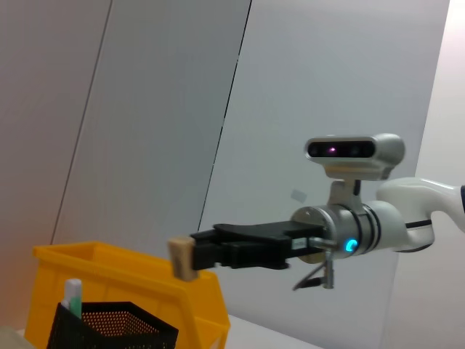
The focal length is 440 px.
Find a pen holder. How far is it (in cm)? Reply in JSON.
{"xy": [115, 325], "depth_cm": 39.1}
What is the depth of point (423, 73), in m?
0.829
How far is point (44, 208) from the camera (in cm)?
56.3
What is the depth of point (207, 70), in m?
0.857
